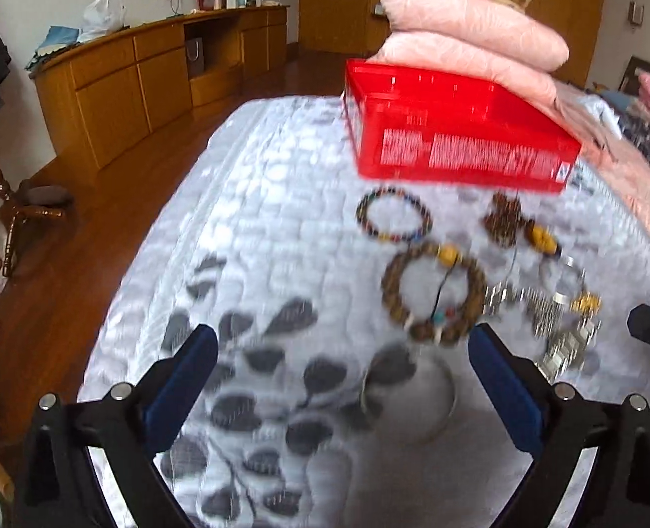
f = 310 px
How far is it from the surface at column 161, row 142 over to the surface at column 250, row 484? In cm, please. Answer in JSON. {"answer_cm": 165.7}
Work out how far the surface at column 113, row 228 is from the camera's viewpoint. In cm, please. Answer in JSON. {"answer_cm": 95.0}
I'd like to know the distance between the surface at column 540, row 165 and the surface at column 113, row 228. In cm, please. Answer in JSON. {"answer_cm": 123.9}
How much is the distance from the surface at column 228, row 217 to the surface at column 363, row 451? In cm, please. Answer in JSON. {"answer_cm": 18.6}
what is distance of the surface at column 228, row 217 to the camera
In cm, please. Answer in JSON. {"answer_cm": 22.8}
What's the camera-distance offset of the surface at column 328, row 167 beyond the surface at column 363, row 451? In cm, please. Answer in JSON. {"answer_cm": 16.0}
Note to self: check how much farther the surface at column 161, row 142 is from the camera than the surface at column 250, row 484. In cm, please. Answer in JSON. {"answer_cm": 124.4}
